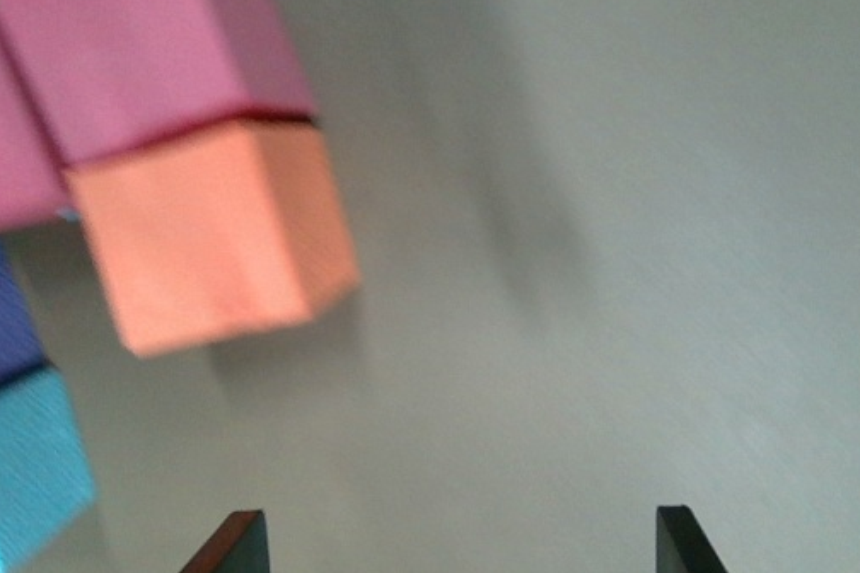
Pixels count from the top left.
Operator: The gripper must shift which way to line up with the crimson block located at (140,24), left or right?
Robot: The answer is left.
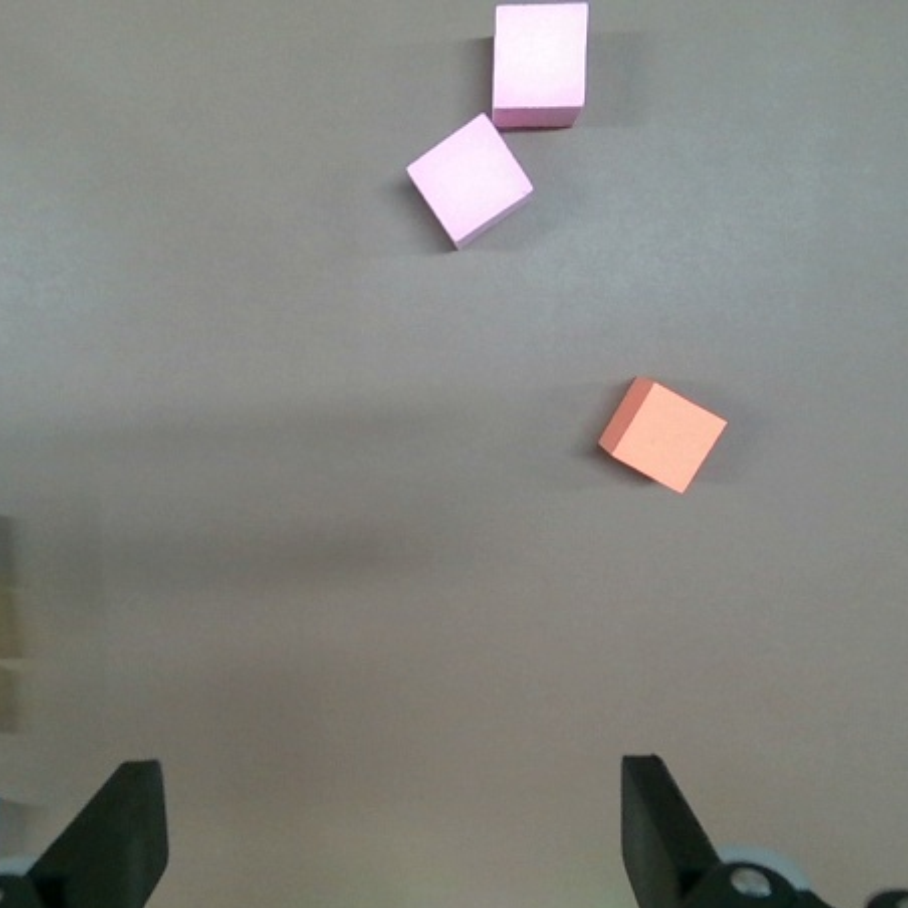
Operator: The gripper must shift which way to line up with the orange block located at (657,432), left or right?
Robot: The answer is right.
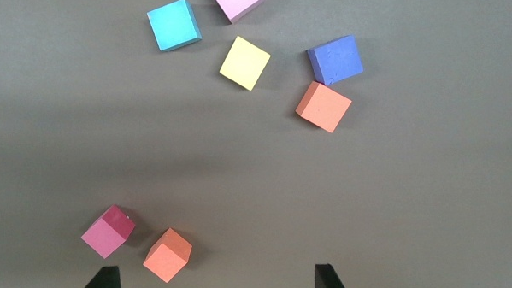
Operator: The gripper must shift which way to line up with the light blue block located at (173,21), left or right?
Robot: The answer is left.
